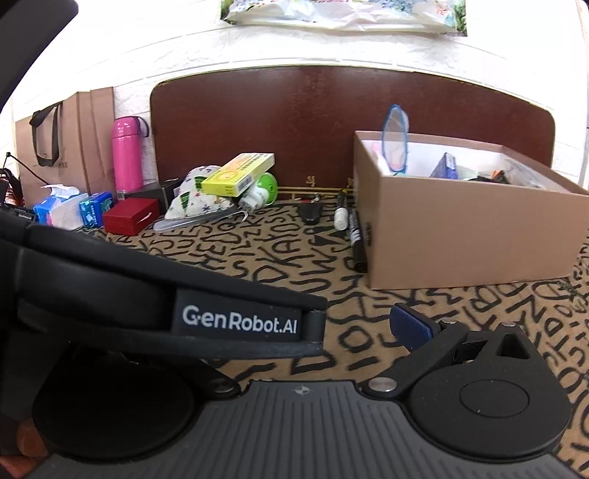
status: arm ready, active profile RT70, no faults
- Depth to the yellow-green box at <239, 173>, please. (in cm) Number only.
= 39.6
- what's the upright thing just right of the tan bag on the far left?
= It's a pink bottle with a loop on its lid.
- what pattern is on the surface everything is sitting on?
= It has black squiggly lines on a brown background.
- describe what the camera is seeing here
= A black gripper is in front of a patterned surface with a big open cardboard box on the right and a bag, a bottle, small boxes and other clutter on the left, against a white brick-like wall.
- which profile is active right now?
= The active profile is RT70.
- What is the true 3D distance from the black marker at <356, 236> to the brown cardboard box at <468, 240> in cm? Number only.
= 14.1
